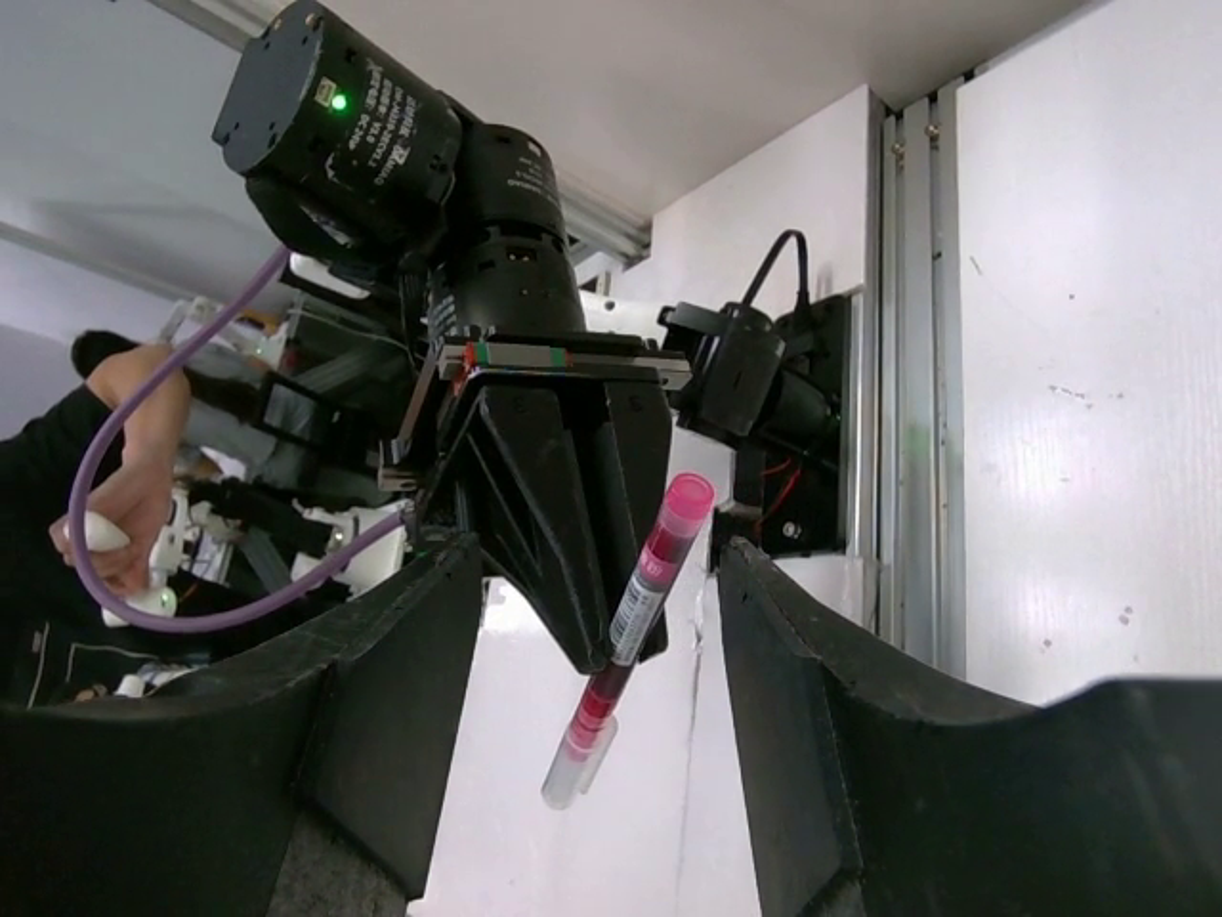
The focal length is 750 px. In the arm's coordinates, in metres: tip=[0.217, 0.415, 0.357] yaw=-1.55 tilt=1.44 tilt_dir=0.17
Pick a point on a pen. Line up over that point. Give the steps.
Pen: at (631, 621)
Where the gripper would land: (657, 568)
Error right in the picture ≈ -0.019 m
Error up in the picture ≈ -0.006 m
Picture right, in the arm's axes = (cos(yaw), sin(yaw)) = (cos(-1.55), sin(-1.55)) = (0.021, -1.000)
Picture up, in the arm's axes = (-sin(yaw), cos(yaw)) = (1.000, 0.021)
Move = error right · picture right + error up · picture up = -0.019 · (0.021, -1.000) + (-0.006) · (1.000, 0.021) = (-0.006, 0.019) m
Goal = tip + move = (0.217, 0.415) + (-0.006, 0.019) = (0.211, 0.434) m
Length of the move = √((-0.006)² + 0.019²) = 0.01992 m
Already lined up (within 0.02 m)? 0.01992 < 0.02, so yes
